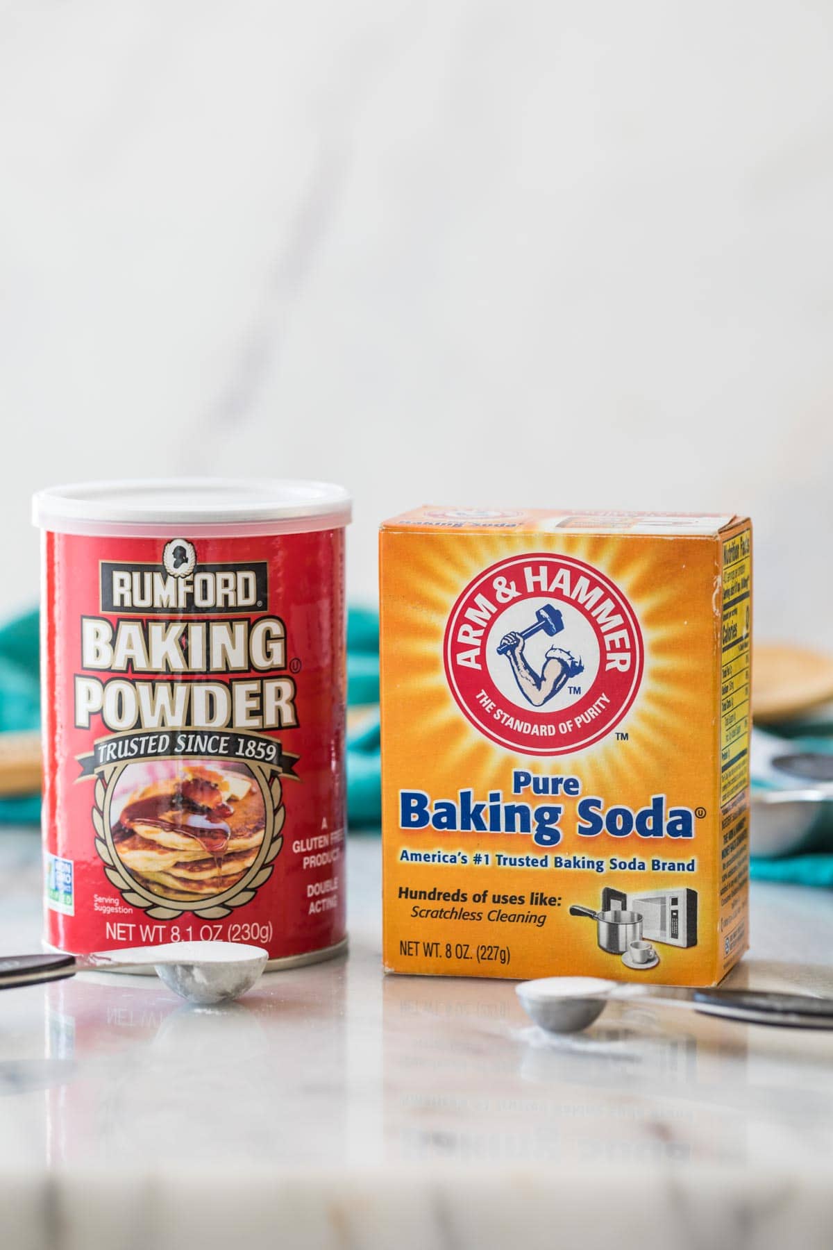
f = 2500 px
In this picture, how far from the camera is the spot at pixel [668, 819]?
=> approx. 53.3 centimeters
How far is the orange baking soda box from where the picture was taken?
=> approx. 53.6 centimeters
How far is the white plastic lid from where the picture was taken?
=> approx. 57.8 centimeters
